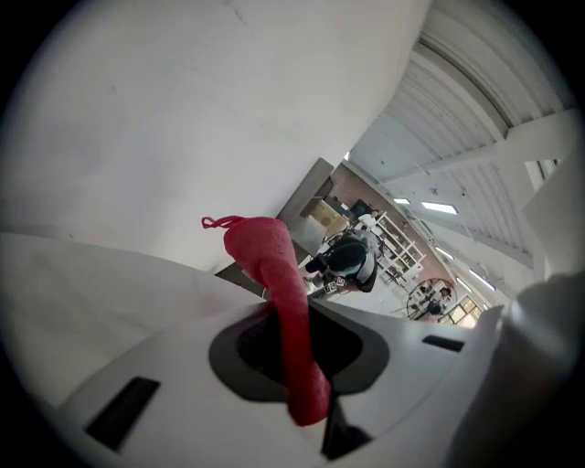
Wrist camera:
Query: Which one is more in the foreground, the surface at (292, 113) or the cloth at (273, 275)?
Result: The cloth at (273, 275).
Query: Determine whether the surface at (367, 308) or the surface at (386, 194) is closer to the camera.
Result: The surface at (367, 308).
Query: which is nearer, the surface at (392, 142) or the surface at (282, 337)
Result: The surface at (282, 337).
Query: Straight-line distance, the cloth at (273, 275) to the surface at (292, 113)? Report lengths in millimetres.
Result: ~485 mm.
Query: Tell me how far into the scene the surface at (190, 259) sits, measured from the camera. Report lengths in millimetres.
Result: ~470 mm.
